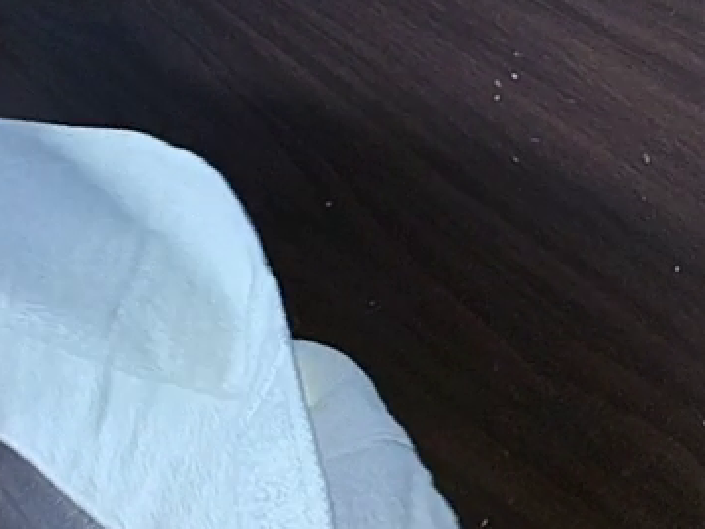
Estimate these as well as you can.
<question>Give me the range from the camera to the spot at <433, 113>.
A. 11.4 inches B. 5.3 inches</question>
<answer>A</answer>
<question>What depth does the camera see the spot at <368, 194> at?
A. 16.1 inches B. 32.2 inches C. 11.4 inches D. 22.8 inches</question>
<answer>C</answer>
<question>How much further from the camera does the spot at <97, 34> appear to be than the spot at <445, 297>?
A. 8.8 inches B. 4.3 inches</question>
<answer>B</answer>
